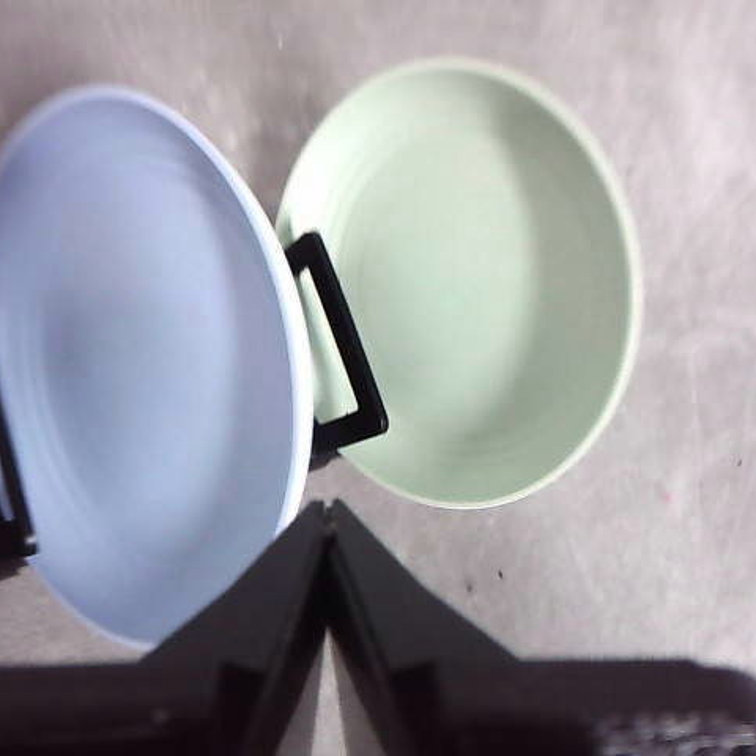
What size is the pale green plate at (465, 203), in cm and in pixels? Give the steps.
Real size ≈ 18.5 cm
Opposite edges: (408, 66), (532, 489)
Apparent size = √((532 - 408)² + (489 - 66)²) = 441 px
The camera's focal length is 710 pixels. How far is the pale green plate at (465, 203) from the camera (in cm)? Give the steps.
Distance = focal length · real size / apparent size = 710 · 18.5 / 441 = 29.8 cm
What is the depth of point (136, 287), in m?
0.275
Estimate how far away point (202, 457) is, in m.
0.262
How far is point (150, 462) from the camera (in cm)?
28.4
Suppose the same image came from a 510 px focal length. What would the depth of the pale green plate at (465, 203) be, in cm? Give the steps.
Distance = focal length · real size / apparent size = 510 · 18.5 / 441 = 21.4 cm
